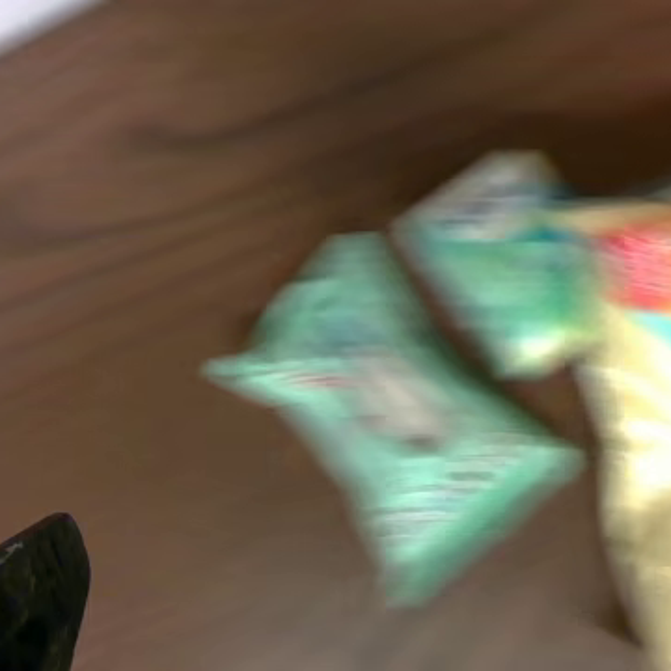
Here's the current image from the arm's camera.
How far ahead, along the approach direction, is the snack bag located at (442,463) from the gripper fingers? Approximately 111 millimetres
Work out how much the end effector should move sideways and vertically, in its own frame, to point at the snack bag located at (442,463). 22 millimetres right, 65 millimetres down
